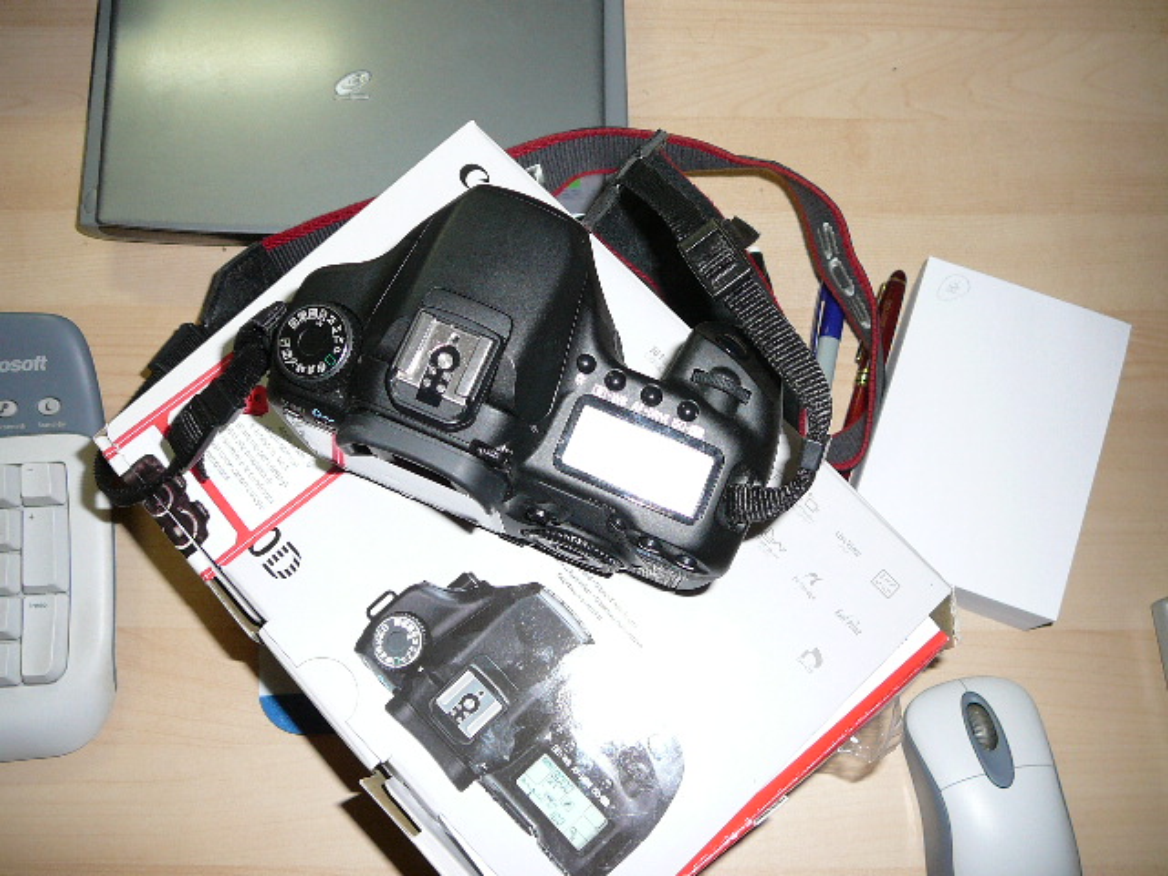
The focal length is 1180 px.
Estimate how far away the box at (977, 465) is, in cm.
54.1
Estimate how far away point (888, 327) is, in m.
0.549
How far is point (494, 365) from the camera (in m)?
0.323
